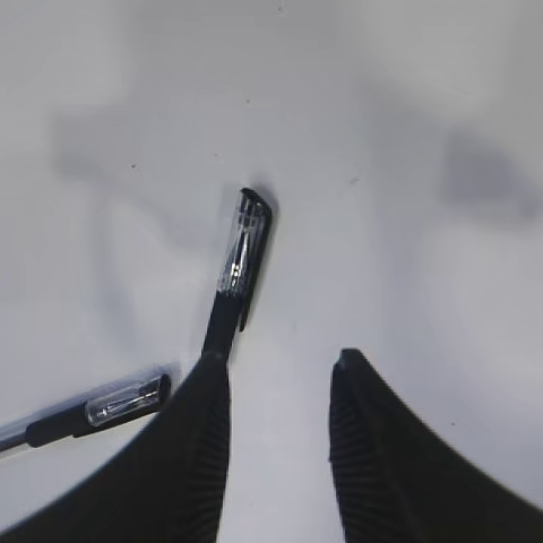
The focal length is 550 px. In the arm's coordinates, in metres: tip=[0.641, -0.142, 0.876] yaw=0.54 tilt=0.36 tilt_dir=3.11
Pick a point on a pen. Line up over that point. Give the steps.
Pen: at (251, 220)
Going straight down, the gripper lands at: (337, 274)
Offset right in the image: about -0.030 m
Offset up in the image: about 0.019 m
Image right, in the arm's axes = (cos(yaw), sin(yaw)) = (cos(0.54), sin(0.54)) = (0.858, 0.514)
Image up, in the arm's axes = (-sin(yaw), cos(yaw)) = (-0.514, 0.858)
Move = offset right * image right + offset up * image up = -0.030 * (0.858, 0.514) + 0.019 * (-0.514, 0.858) = (-0.036, 0.001) m
New position = tip + move = (0.641, -0.142) + (-0.036, 0.001) = (0.605, -0.141) m
Length of the move = sqrt((-0.036)^2 + 0.001^2) = 0.036 m
Lined up already (within 0.02 m)? 0.036 >= 0.02, so no
